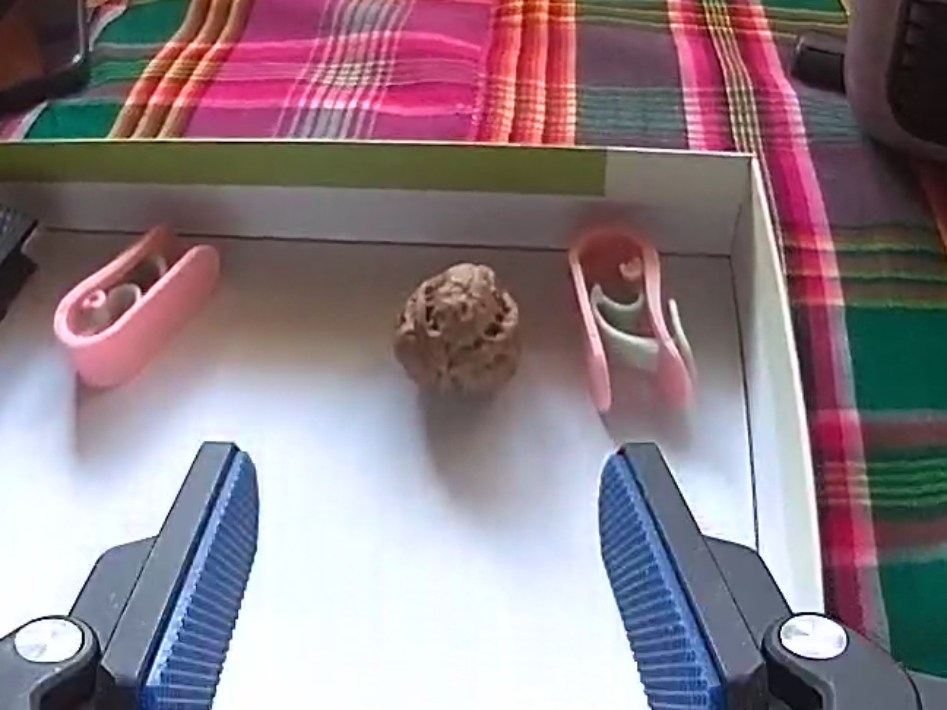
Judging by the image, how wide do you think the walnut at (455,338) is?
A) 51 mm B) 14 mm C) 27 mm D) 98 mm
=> C) 27 mm
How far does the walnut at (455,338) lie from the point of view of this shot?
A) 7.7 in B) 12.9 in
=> A) 7.7 in
